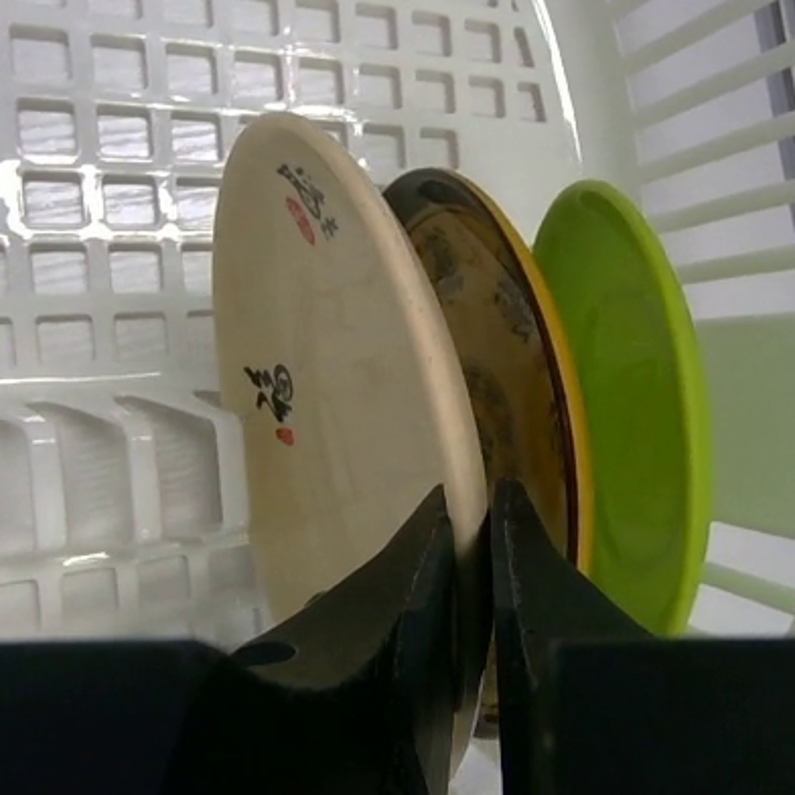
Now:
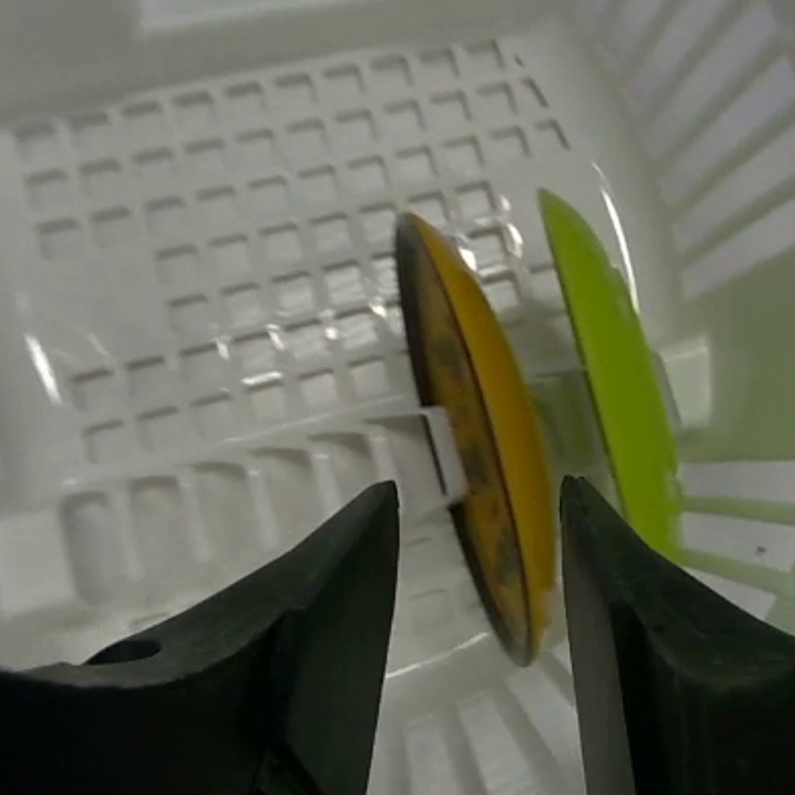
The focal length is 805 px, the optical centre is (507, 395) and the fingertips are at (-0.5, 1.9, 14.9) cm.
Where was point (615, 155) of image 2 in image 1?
[590, 146]
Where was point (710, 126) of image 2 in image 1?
[725, 156]
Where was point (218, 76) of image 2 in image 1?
out of view
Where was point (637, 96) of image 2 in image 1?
[641, 92]
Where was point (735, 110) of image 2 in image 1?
[767, 150]
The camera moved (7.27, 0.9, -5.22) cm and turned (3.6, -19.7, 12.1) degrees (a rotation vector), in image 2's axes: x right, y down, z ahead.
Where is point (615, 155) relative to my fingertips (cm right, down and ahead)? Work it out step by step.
Same point in image 1: (590, 146)
Lens distortion: small
Corrected for the turn = (590, 146) rotated by (-3.6, 19.7, -12.1) degrees = (830, 138)
Disparity in x = 830 - 615 = 215 px
Pixels from centre = 830 - 507 = 323 px
Depth = (focal length * move right - pixels from centre * move ahead) / disparity = (805 * 7.27 - 323 * (-5.22)) / 215 = (5852.35 - (-1686.06)) / 215 = 7538.41 / 215 = 35.1 cm
Right of the camera = (x - centre x) * depth / focal length = (615 - 507) * 35.1 / 805 = 4.7 cm
Down from the camera = (y - centre y) * depth / focal length = (155 - 395) * 35.1 / 805 = -10.5 cm
Offset = (right, down, depth) - fingertips = (4.7, -10.5, 35.1) - (-0.5, 1.9, 14.9) = (5.2, -12.4, 20.2) cm
Between the fingers? no
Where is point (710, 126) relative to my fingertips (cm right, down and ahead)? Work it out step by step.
Same point in image 1: (725, 156)
Lens distortion: small
Corrected for the turn = (725, 156) rotated by (-3.6, 19.7, -12.1) degrees = (994, 99)
Disparity in x = 994 - 710 = 284 px
Pixels from centre = 994 - 507 = 487 px
Depth = (focal length * move right - pixels from centre * move ahead) / disparity = (805 * 7.27 - 487 * (-5.22)) / 284 = (5852.35 - (-2542.14)) / 284 = 8394.49 / 284 = 29.6 cm
Right of the camera = (x - centre x) * depth / focal length = (710 - 507) * 29.6 / 805 = 7.5 cm
Down from the camera = (y - centre y) * depth / focal length = (126 - 395) * 29.6 / 805 = -9.9 cm
Offset = (right, down, depth) - fingertips = (7.5, -9.9, 29.6) - (-0.5, 1.9, 14.9) = (8.0, -11.8, 14.7) cm
Between the fingers? no
